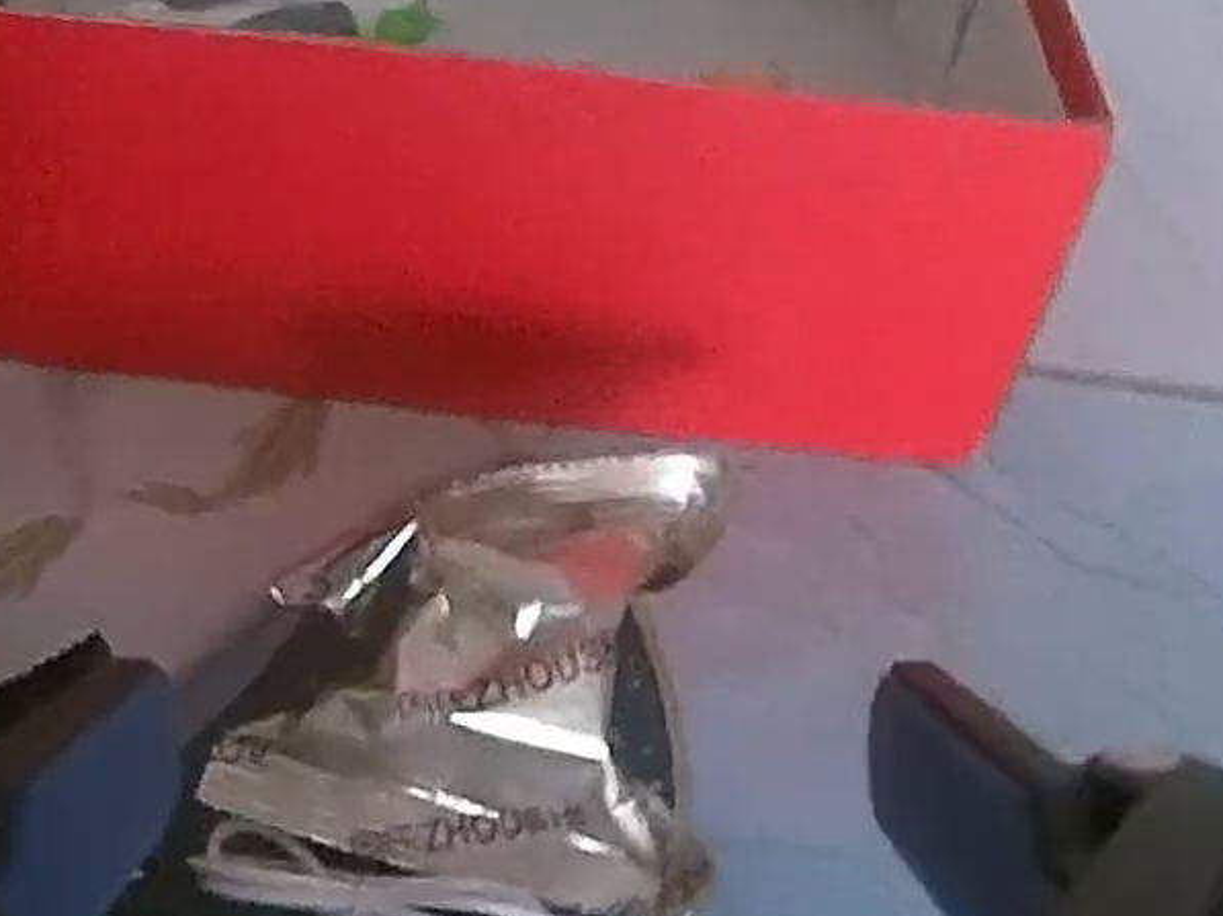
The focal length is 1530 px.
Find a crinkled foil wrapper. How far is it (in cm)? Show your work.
Position in the image: (468, 738)
Endpoints: (453, 874), (467, 479)
Size in pixels = sqrt((467 - 453)^2 + (874 - 479)^2) = 395 px
Real size ≈ 7.5 cm
Depth = focal length * real size / size in pixels = 1530 * 7.5 / 395 = 29.1 cm
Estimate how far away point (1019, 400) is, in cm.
38.4
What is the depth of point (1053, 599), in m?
0.34
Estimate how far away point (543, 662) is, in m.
0.27
